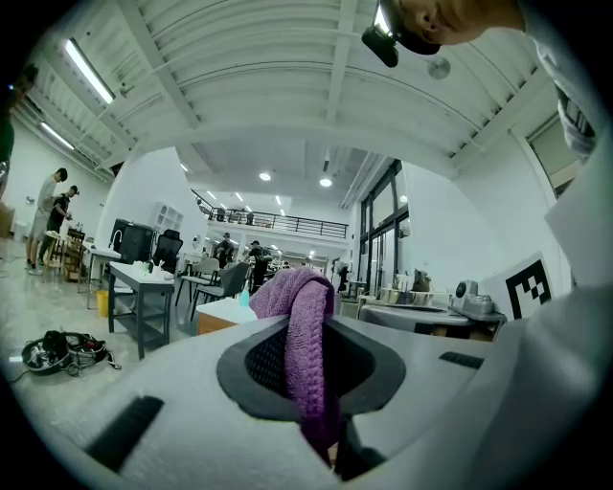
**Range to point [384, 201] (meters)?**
4.391m

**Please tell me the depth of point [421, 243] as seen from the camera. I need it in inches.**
85.7in

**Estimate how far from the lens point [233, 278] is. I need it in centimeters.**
140.1cm

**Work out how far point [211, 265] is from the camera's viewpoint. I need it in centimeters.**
205.6cm

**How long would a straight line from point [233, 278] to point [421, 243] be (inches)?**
116.8in

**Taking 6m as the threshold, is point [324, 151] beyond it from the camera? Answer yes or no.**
no

